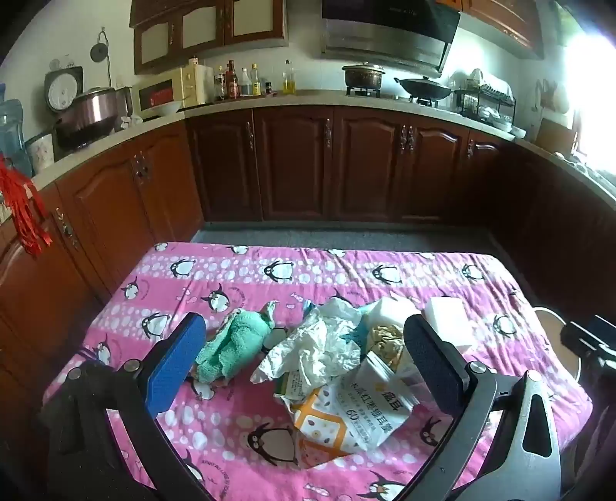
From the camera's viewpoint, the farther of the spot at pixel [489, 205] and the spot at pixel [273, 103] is the spot at pixel [489, 205].
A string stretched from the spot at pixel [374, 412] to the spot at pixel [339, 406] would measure 0.035 m.
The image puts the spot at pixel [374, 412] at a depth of 0.182 m.
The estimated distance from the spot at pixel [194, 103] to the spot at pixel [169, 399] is 1.531 m.
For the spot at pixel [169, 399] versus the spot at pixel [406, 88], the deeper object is the spot at pixel [406, 88].
